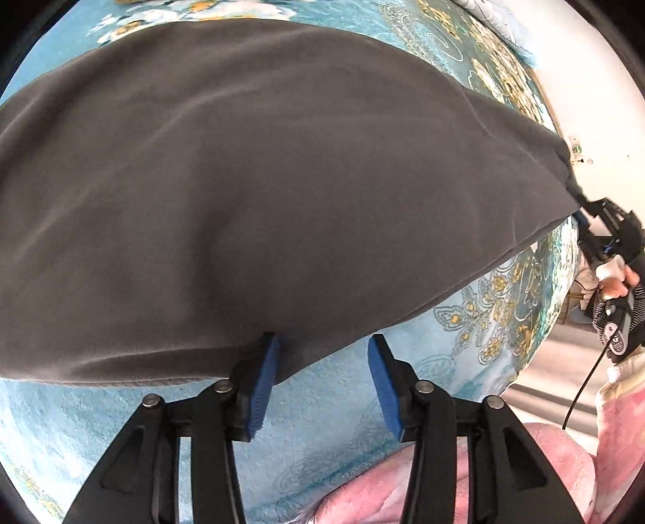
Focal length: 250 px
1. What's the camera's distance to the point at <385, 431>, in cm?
It's roughly 16 centimetres from the lens.
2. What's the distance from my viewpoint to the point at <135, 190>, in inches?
Estimated at 3 inches.
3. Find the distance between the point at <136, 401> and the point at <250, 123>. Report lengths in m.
I get 0.16 metres.
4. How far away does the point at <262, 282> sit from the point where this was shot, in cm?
That's 11 centimetres.
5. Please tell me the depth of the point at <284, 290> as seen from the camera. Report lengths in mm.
About 113 millimetres.
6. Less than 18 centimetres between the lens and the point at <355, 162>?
yes
